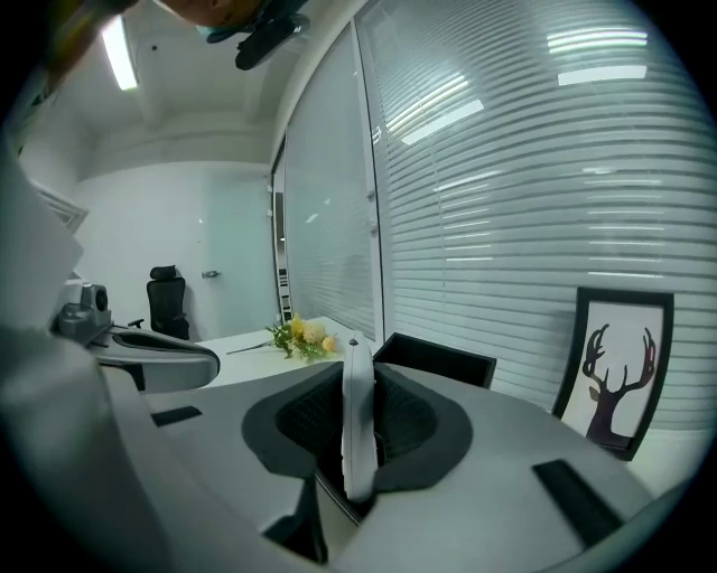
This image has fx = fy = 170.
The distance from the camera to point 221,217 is 65.4 inches.
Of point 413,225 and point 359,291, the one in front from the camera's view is point 413,225.
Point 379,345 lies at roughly 18.1 inches from the camera.
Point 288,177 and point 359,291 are 45.9 inches apart.
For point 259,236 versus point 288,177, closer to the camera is point 288,177.
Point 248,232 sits 73.6 inches from the camera.
